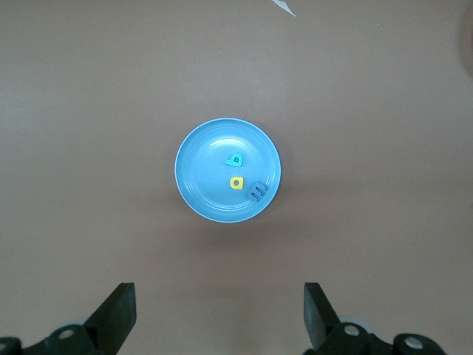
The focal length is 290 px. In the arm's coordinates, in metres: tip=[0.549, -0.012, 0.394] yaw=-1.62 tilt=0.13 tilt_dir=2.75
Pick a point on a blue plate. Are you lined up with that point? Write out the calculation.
Blue plate: at (227, 169)
Spot straight below the gripper: (242, 170)
Gap right in the image ≈ -0.028 m
Gap up in the image ≈ 0.003 m
Image right, in the arm's axes = (cos(yaw), sin(yaw)) = (cos(-1.62), sin(-1.62)) = (-0.049, -0.999)
Image up, in the arm's axes = (-sin(yaw), cos(yaw)) = (0.999, -0.049)
Move = gap right · image right + gap up · image up = -0.028 · (-0.049, -0.999) + 0.003 · (0.999, -0.049) = (0.004, 0.028) m
New position = tip + move = (0.549, -0.012) + (0.004, 0.028) = (0.553, 0.016) m
Distance to move = √(0.004² + 0.028²) = 0.028 m
Lined up (within 0.02 m)? 0.028 ≥ 0.02, so no
